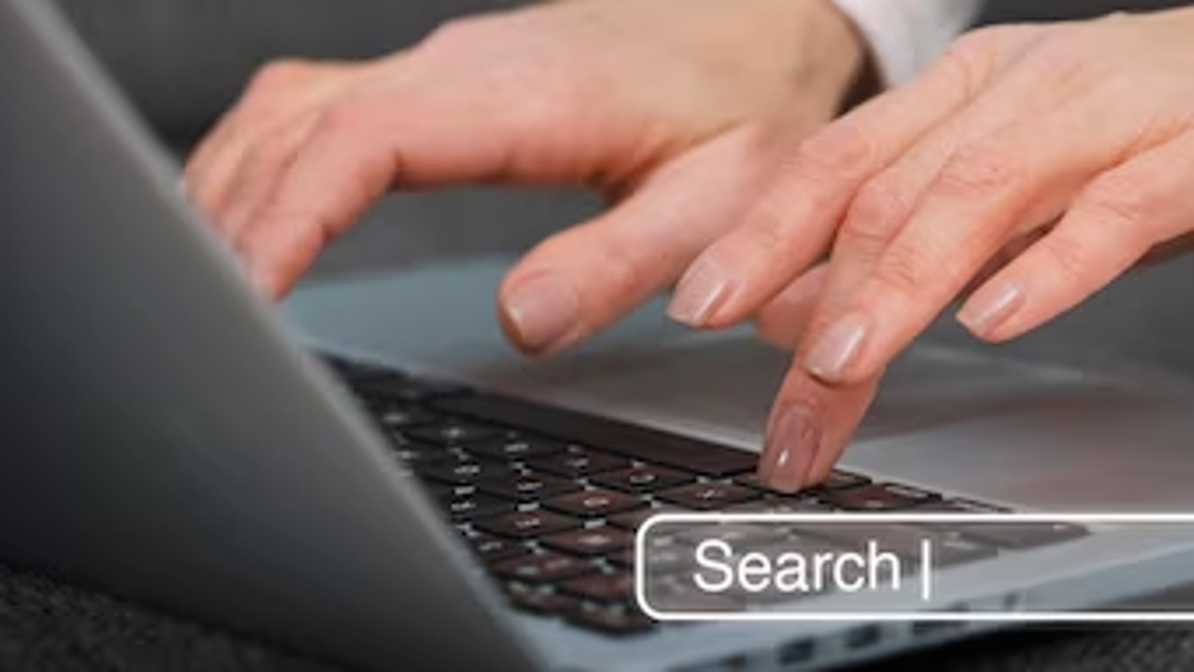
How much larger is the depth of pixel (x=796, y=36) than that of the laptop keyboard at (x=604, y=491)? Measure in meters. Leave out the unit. 0.266
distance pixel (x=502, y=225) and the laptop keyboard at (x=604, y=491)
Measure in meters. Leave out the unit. 0.471
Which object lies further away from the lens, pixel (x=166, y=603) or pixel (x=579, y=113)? pixel (x=579, y=113)
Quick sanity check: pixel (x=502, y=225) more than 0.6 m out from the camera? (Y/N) Y
